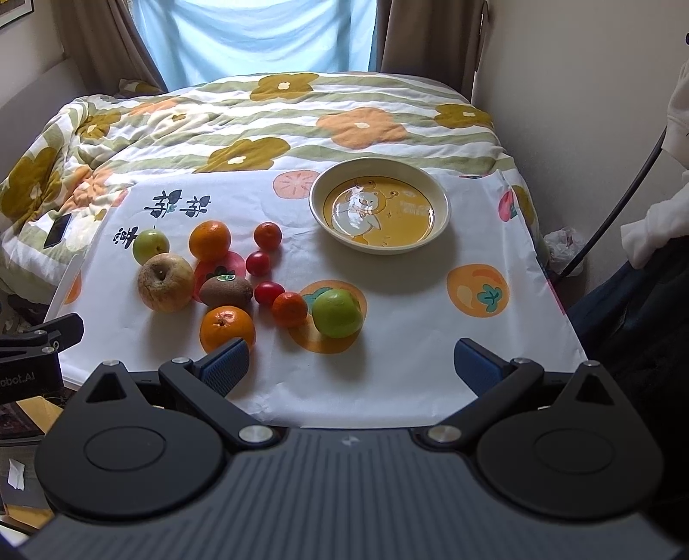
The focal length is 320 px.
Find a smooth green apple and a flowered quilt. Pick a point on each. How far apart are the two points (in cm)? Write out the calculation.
Smooth green apple: pixel (337, 312), depth ≈ 32.0 cm
Flowered quilt: pixel (302, 129), depth ≈ 94.5 cm
Gap across the image ≈ 49.9 cm
Depth gap = 94.5 - 32.0 = 62.5 cm
Distance = √(gap across the image² + depth gap²) = √(49.9² + 62.5²) = 80.0 cm
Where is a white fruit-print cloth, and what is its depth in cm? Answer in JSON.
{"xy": [388, 371], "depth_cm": 32.8}
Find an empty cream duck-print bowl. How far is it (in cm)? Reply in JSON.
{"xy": [379, 248], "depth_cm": 38.3}
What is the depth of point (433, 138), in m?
0.945
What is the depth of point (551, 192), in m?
0.916
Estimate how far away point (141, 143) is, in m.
0.948
